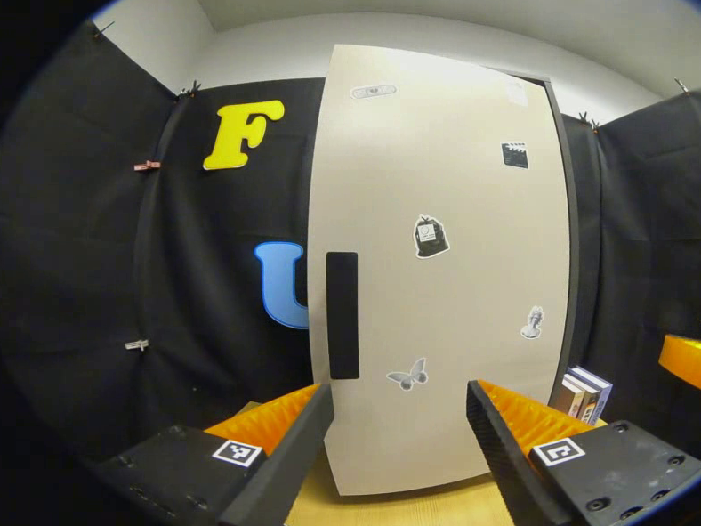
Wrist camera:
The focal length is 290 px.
What distance is the spot at pixel <237, 172> from the camera at (cm)? Roughly is fine. -> 87 cm
Camera-to-spot at pixel <274, 323> range (cm)? Roughly is fine. -> 86 cm
Quick check: how far is the spot at pixel <622, 264> from the spot at pixel <601, 165> (cm)? Roughly is fine. -> 56 cm
If you measured straight from the spot at pixel <579, 89> to the spot at pixel <274, 323> with a ruler, what would you get (cm)? Roughly is fine. -> 182 cm
If you measured straight from the spot at pixel <237, 172> to the spot at pixel <301, 320> with a ruler, what would you get (cm)? Roughly is fine. -> 59 cm
